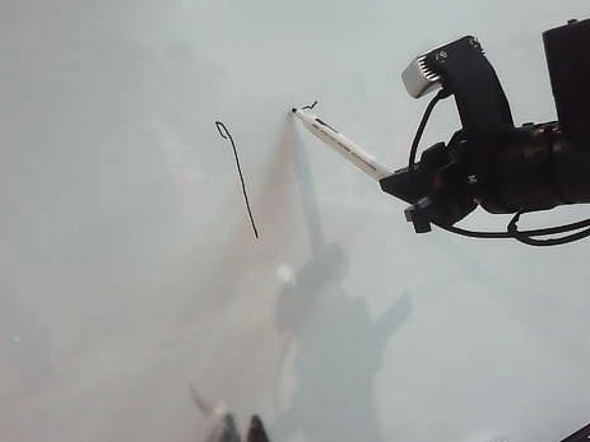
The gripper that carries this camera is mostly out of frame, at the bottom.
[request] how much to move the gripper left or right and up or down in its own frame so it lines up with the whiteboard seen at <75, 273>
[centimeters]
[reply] Left by 18.0 cm / down by 20.9 cm
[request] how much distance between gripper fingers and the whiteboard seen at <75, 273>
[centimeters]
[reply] Around 43.5 cm
